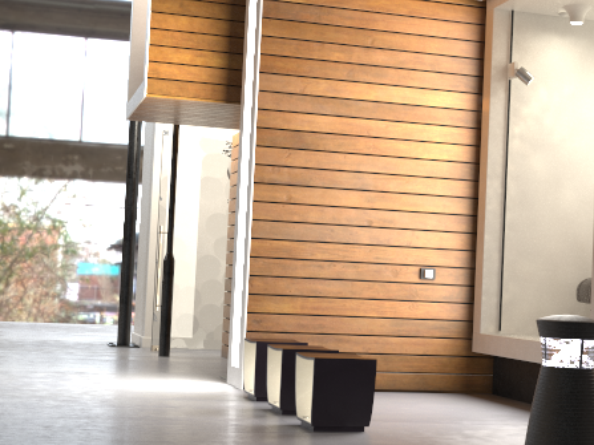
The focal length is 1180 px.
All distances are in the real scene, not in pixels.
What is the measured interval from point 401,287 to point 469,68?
1.76 metres

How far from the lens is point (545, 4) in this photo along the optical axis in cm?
862

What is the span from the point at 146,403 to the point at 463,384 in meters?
2.68

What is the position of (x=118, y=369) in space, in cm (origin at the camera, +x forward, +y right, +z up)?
(979, -146, -122)

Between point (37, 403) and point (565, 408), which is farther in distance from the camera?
point (37, 403)

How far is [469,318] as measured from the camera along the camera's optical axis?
8.87 meters

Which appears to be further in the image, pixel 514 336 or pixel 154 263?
pixel 154 263

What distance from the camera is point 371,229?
8.72 metres

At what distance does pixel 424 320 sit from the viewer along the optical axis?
8792mm

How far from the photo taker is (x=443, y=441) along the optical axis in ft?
19.6

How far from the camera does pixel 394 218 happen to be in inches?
345

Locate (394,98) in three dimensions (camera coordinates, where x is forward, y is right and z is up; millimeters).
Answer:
(8804, 729, 926)

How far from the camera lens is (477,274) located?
882 cm

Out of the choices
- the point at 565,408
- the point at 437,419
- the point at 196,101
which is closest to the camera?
the point at 565,408

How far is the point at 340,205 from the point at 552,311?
1.81m

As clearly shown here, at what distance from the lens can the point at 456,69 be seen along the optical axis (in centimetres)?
893

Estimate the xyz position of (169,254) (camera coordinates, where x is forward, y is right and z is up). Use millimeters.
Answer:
(11741, -1255, -317)

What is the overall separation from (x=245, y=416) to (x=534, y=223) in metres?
3.14

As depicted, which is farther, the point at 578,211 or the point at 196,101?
the point at 196,101

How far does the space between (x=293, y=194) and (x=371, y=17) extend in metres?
1.46

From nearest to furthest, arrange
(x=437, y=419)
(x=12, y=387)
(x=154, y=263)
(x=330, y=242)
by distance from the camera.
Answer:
(x=437, y=419) → (x=12, y=387) → (x=330, y=242) → (x=154, y=263)

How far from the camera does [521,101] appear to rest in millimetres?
8853

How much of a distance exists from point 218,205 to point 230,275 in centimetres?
139
